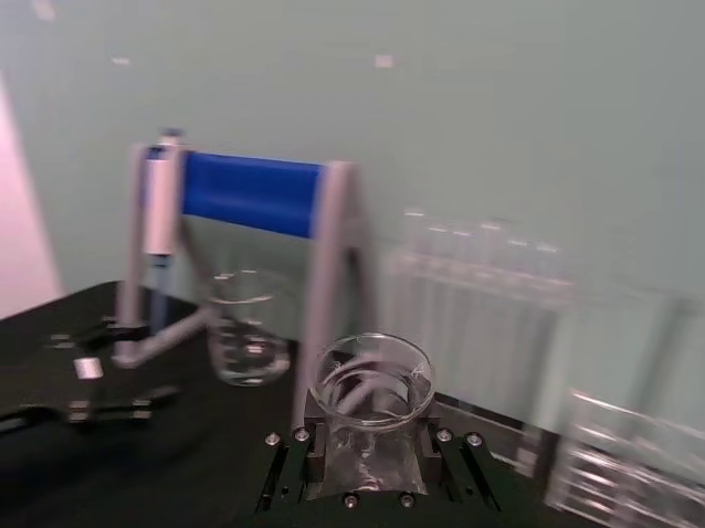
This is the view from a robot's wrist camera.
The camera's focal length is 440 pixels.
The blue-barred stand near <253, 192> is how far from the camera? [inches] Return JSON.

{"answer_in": 17.1}

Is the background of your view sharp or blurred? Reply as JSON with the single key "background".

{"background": "blurred"}

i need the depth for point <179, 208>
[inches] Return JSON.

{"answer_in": 19.0}

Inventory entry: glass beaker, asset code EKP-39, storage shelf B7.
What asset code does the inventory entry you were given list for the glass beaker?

The entry lists the asset code EKP-39.

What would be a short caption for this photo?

Glassware and a pipette stand on a lab bench

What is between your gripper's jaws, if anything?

A clear glass beaker

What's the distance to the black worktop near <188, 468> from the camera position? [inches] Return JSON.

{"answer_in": 15.9}

